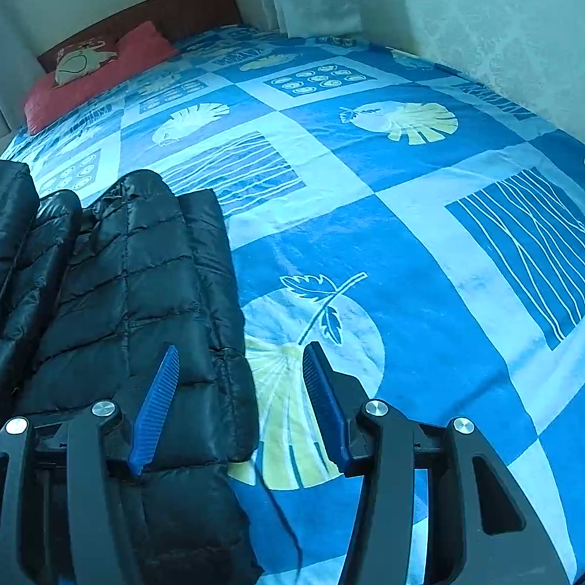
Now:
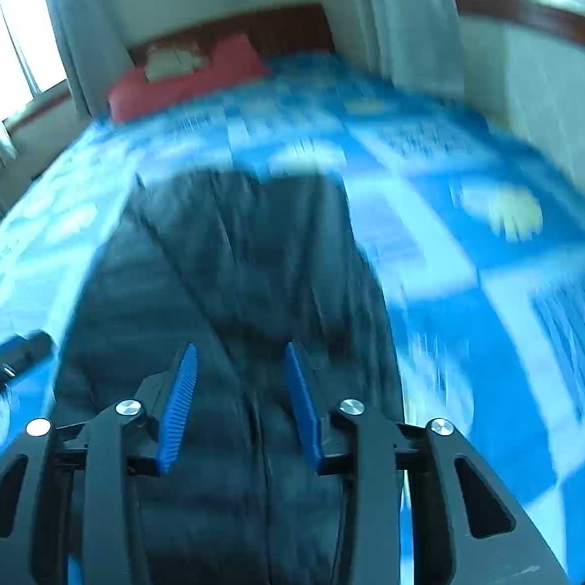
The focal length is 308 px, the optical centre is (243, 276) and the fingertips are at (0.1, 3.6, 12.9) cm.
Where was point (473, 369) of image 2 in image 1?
[379, 300]
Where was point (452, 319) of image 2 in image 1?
[343, 244]
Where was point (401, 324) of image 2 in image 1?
[270, 262]
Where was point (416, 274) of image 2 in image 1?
[291, 201]
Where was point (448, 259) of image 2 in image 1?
[334, 179]
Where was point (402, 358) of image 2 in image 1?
[274, 299]
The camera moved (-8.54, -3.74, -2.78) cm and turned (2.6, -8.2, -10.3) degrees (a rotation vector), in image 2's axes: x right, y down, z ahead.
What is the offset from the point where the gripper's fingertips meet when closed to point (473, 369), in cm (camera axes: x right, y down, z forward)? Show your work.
In image 1: (379, 300)
Lens distortion: too large to triangulate
Depth ≈ 19.0 cm
Right of the camera ≈ 18.8 cm
Down from the camera ≈ 7.7 cm
Offset = (right, down, depth) - fingertips = (18.8, 7.7, 19.0) - (0.1, 3.6, 12.9) = (18.7, 4.1, 6.1) cm
Between the fingers? no
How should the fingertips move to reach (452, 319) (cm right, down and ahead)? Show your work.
In image 1: (343, 244)
Lens distortion: too large to triangulate
Depth ≈ 22.6 cm
Right of the camera ≈ 18.7 cm
Down from the camera ≈ 3.9 cm
Offset = (right, down, depth) - fingertips = (18.7, 3.9, 22.6) - (0.1, 3.6, 12.9) = (18.6, 0.3, 9.7) cm
Between the fingers? no
